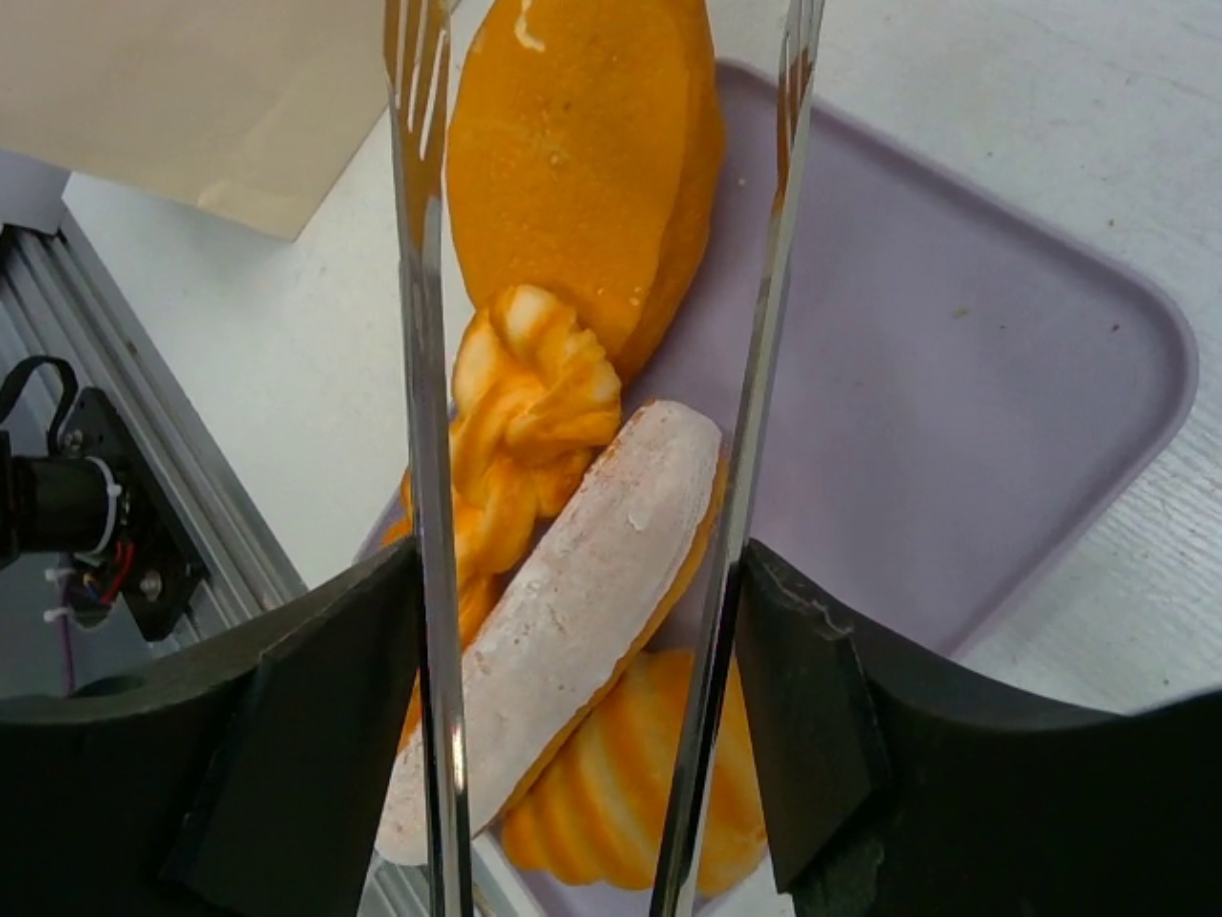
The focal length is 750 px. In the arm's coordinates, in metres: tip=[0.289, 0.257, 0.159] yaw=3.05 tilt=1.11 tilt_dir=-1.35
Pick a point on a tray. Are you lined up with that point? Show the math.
Tray: pixel (982, 377)
Where the gripper would land if it went straight down: (796, 562)
Error right in the picture ≈ 0.064 m
Error up in the picture ≈ 0.059 m
Picture right, in the arm's axes = (cos(yaw), sin(yaw)) = (cos(3.05), sin(3.05)) = (-0.996, 0.091)
Picture up, in the arm's axes = (-sin(yaw), cos(yaw)) = (-0.091, -0.996)
Move = error right × picture right + error up × picture up = 0.064 × (-0.996, 0.091) + 0.059 × (-0.091, -0.996) = (-0.069, -0.053) m
Target = tip + move = (0.289, 0.257) + (-0.069, -0.053) = (0.220, 0.204) m
Length of the move = √((-0.069)² + (-0.053)²) = 0.087 m
Lined up (within 0.02 m)? 0.087 ≥ 0.02, so no
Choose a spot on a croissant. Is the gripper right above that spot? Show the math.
Croissant: pixel (587, 822)
Where the gripper would land if it went straight down: (796, 562)
Error right in the picture ≈ -0.061 m
Error up in the picture ≈ -0.089 m
Picture right, in the arm's axes = (cos(yaw), sin(yaw)) = (cos(3.05), sin(3.05)) = (-0.996, 0.091)
Picture up, in the arm's axes = (-sin(yaw), cos(yaw)) = (-0.091, -0.996)
Move = error right × picture right + error up × picture up = -0.061 × (-0.996, 0.091) + (-0.089) × (-0.091, -0.996) = (0.069, 0.083) m
Target = tip + move = (0.289, 0.257) + (0.069, 0.083) = (0.358, 0.340) m
Length of the move = √(0.069² + 0.083²) = 0.108 m
Lined up (within 0.02 m)? 0.108 ≥ 0.02, so no
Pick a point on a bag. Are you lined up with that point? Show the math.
Bag: pixel (222, 106)
Where the gripper would land if it went straight down: (796, 562)
Error right in the picture ≈ -0.240 m
Error up in the picture ≈ 0.209 m
Picture right, in the arm's axes = (cos(yaw), sin(yaw)) = (cos(3.05), sin(3.05)) = (-0.996, 0.091)
Picture up, in the arm's axes = (-sin(yaw), cos(yaw)) = (-0.091, -0.996)
Move = error right × picture right + error up × picture up = -0.240 × (-0.996, 0.091) + 0.209 × (-0.091, -0.996) = (0.220, -0.230) m
Target = tip + move = (0.289, 0.257) + (0.220, -0.230) = (0.509, 0.027) m
Length of the move = √(0.220² + (-0.230)²) = 0.318 m
Lined up (within 0.02 m)? 0.318 ≥ 0.02, so no
